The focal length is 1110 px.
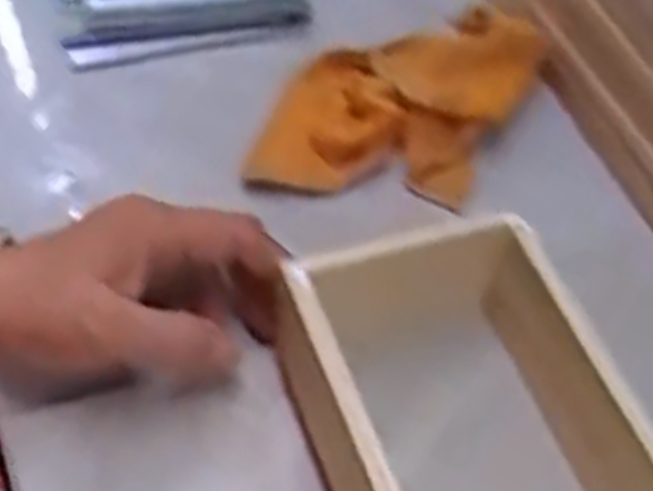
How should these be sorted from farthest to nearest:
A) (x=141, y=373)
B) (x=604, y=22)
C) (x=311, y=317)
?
(x=604, y=22)
(x=141, y=373)
(x=311, y=317)

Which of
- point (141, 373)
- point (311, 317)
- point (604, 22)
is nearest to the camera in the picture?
point (311, 317)

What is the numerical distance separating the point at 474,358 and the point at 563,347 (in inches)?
2.14

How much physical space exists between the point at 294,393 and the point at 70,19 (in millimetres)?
258

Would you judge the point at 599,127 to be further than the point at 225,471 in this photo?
Yes

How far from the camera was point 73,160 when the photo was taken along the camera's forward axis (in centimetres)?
54.6

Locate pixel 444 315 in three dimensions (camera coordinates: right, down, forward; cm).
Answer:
(5.0, 3.0, 46.9)

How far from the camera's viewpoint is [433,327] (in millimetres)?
470

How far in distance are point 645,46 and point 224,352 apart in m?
0.228

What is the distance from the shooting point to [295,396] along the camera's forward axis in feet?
1.432

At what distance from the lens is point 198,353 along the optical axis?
0.434 metres

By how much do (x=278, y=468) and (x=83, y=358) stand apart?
8.4 centimetres

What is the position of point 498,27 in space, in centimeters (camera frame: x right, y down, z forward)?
(8.6, -10.9, 55.5)

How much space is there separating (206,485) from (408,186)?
18.5 cm

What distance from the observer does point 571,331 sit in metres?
0.403

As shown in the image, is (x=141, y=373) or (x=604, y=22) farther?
(x=604, y=22)

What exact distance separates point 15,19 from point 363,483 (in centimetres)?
34.3

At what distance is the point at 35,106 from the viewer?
55.8 cm

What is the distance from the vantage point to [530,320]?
433 mm

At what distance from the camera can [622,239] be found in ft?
1.794

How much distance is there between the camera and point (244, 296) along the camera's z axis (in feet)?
1.522

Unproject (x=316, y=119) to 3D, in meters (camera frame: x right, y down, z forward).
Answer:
(-0.005, -0.061, 0.537)

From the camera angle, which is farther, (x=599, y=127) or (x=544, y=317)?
(x=599, y=127)
